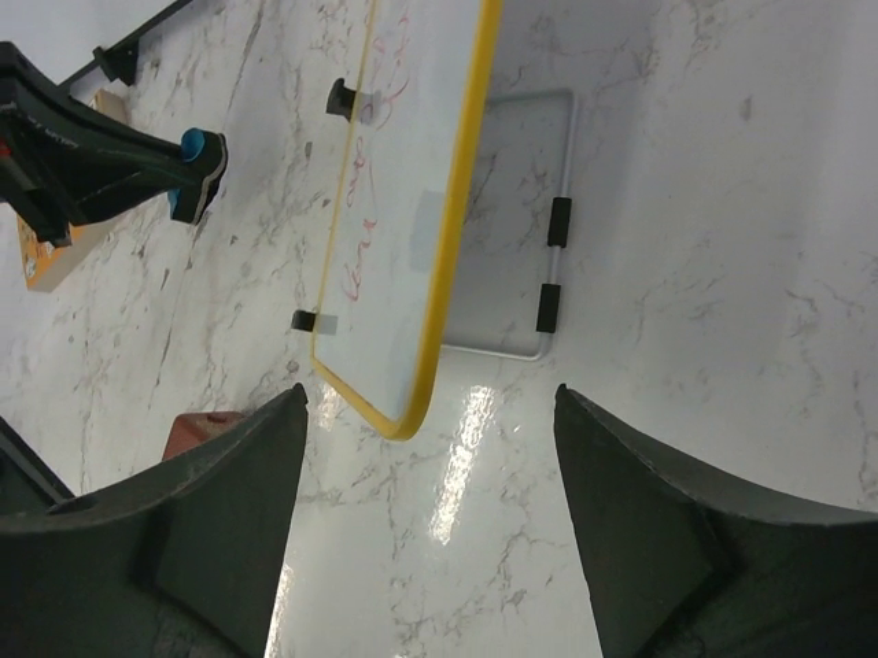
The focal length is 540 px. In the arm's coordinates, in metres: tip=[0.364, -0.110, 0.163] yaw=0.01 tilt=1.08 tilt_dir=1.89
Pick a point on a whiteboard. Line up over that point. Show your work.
Whiteboard: pixel (413, 137)
Going straight down, the gripper lands at: (440, 405)
Gap right in the picture ≈ -0.025 m
Gap up in the picture ≈ 0.100 m
Picture right, in the arm's axes = (cos(yaw), sin(yaw)) = (cos(0.01), sin(0.01)) = (1.000, 0.010)
Picture up, in the arm's axes = (-sin(yaw), cos(yaw)) = (-0.010, 1.000)
Move = gap right · picture right + gap up · picture up = -0.025 · (1.000, 0.010) + 0.100 · (-0.010, 1.000) = (-0.026, 0.100) m
Target = tip + move = (0.364, -0.110) + (-0.026, 0.100) = (0.338, -0.010) m
Length of the move = √((-0.026)² + 0.100²) = 0.103 m
Lined up before the move (within 0.02 m)? 0.103 ≥ 0.02, so no
